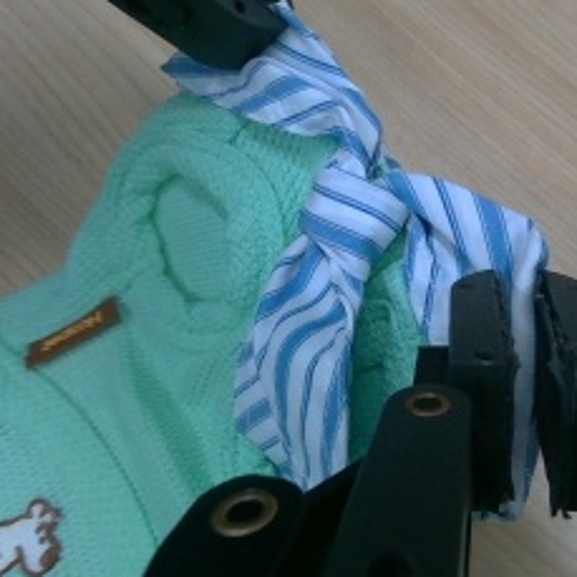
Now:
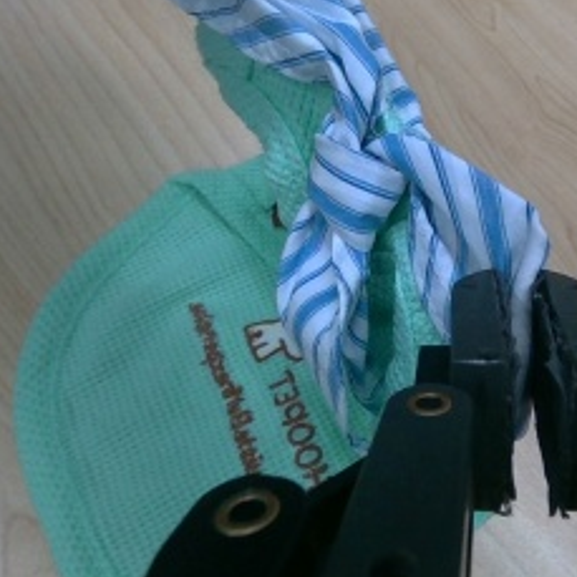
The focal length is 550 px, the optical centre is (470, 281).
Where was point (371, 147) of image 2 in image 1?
moved
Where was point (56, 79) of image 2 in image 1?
[57, 29]
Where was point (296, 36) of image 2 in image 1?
moved
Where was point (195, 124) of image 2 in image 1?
hidden
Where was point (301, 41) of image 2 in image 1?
moved
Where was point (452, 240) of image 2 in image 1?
moved
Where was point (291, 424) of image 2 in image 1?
hidden
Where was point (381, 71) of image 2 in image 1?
moved
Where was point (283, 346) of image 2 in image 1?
hidden
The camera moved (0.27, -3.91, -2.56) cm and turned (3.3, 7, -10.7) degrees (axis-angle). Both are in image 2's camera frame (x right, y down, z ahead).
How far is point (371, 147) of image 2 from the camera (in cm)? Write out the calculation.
Match in image 1: it moved, so can't triangulate
Estimated depth: about 9.7 cm
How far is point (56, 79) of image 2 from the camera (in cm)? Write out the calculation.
Match in image 1: (57, 29)
Lens distortion: small
With the camera's turn undone = (57, 29) rotated by (-3.3, -7, 10.7) degrees = (14, -40)
Disparity in y = -40 - 79 = -119 px
Pixels from centre = -40 - 281 = -321 px
Depth = (focal length * move down - pixels from centre * move ahead) / disparity = (550 * (-3.91) - (-321) * (-2.56)) / (-119) = (-2150.5 - 821.76) / (-119) = -2972.26 / (-119) = 25.0 cm
